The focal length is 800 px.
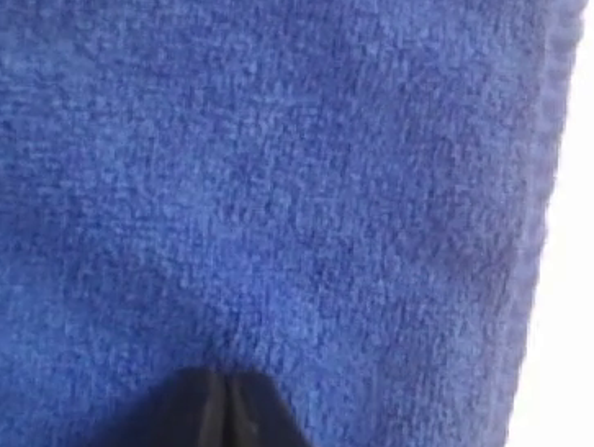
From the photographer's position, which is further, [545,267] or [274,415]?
[545,267]

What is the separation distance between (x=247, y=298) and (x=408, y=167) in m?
0.030

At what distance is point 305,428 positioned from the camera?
0.118 m

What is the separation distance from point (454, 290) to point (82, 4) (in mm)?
68

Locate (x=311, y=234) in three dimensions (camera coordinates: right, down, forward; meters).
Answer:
(0.002, 0.002, 0.117)

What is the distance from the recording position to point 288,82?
0.114m

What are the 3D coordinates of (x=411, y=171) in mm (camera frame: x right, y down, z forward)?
(17, -8, 120)

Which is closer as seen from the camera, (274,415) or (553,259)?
(274,415)

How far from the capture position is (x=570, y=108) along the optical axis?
0.131 metres

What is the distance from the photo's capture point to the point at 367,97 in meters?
0.117

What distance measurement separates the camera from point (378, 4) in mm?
115

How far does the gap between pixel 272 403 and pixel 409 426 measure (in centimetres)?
2.8

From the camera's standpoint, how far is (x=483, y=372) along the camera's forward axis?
128 mm

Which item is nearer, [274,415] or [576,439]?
[274,415]

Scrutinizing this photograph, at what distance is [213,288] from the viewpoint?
0.113m

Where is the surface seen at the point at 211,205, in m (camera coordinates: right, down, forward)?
(-0.012, -0.003, 0.112)

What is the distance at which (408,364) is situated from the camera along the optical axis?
4.81 inches

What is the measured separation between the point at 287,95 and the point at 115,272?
0.035 metres

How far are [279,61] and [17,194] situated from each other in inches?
1.59

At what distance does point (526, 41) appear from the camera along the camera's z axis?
125mm

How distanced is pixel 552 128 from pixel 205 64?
55 mm
